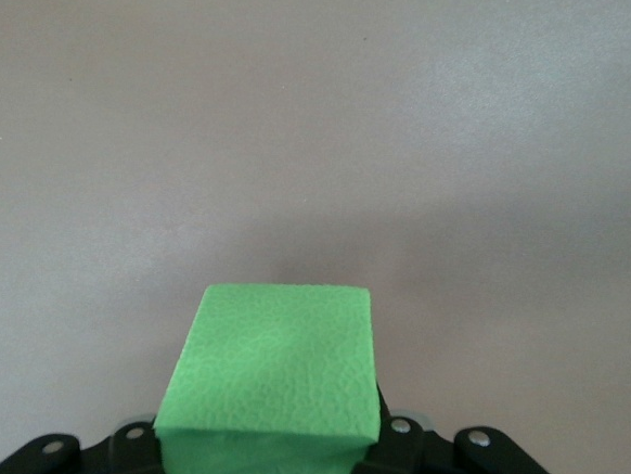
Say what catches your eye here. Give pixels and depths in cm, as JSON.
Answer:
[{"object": "green block", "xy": [273, 382], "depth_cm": 11.3}]

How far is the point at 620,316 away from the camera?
0.266 meters

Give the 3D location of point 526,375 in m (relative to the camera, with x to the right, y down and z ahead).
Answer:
(0.141, 0.093, 0.282)

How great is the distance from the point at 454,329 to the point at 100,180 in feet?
0.920

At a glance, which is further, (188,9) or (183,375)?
(188,9)

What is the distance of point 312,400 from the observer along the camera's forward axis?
108mm

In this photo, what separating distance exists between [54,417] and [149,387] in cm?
10.0

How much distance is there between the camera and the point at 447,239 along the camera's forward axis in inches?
10.90

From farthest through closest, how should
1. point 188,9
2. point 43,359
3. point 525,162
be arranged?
point 43,359
point 188,9
point 525,162

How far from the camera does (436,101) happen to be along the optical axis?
0.265 m

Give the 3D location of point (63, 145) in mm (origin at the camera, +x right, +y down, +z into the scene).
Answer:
(-194, -70, 316)

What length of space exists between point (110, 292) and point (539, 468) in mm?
316

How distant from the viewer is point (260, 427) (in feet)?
0.333

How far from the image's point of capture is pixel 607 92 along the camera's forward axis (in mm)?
247

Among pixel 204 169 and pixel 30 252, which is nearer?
pixel 204 169

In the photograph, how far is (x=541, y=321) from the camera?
27.5 cm

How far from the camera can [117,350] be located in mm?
336

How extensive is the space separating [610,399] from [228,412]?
28.0 cm
